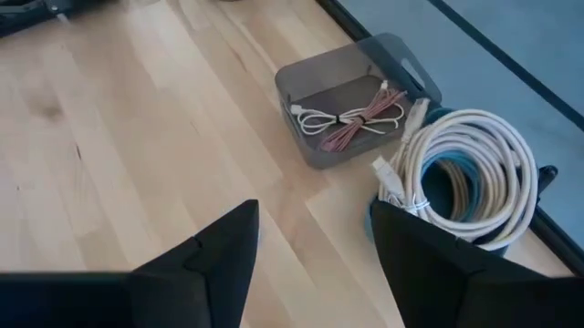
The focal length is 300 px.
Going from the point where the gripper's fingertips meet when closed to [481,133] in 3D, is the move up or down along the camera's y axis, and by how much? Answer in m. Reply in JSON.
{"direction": "up", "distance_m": 0.049}

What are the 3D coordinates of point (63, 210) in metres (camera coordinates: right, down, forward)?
(-0.314, 0.068, 0.403)

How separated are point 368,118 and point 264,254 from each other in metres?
0.25

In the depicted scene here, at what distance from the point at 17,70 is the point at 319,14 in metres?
0.53

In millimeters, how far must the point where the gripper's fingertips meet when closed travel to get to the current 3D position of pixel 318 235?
298

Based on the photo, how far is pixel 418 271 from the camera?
7.6cm

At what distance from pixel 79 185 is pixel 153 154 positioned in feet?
0.36

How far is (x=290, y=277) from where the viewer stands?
37.4cm

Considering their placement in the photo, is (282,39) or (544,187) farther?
(282,39)

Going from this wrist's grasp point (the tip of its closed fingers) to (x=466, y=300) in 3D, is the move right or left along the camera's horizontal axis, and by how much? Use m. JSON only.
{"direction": "right", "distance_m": 0.025}

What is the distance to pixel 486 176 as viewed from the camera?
0.33 m

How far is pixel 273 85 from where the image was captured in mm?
490

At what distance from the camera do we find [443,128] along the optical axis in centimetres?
29.9

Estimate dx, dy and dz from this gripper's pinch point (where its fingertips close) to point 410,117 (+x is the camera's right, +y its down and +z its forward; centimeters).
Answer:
(12.2, -6.8, 21.9)

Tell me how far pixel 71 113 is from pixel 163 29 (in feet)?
0.69

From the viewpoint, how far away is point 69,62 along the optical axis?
49.9 cm

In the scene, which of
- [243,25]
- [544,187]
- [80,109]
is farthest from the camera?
[243,25]

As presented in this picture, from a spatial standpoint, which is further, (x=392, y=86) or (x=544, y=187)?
(x=392, y=86)

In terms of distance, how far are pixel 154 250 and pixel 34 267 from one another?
15.2 cm

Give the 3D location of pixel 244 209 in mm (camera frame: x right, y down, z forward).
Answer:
(-15, 15, 96)

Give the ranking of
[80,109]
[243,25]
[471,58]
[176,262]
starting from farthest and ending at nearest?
[471,58] → [243,25] → [80,109] → [176,262]

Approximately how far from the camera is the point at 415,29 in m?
1.63

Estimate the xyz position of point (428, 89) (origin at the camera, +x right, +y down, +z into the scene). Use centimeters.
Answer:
(19.7, -10.4, 42.2)

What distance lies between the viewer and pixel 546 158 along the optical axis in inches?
51.81

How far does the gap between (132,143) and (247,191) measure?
193mm

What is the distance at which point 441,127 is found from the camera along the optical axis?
0.978 feet

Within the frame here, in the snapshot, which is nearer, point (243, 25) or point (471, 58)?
point (243, 25)
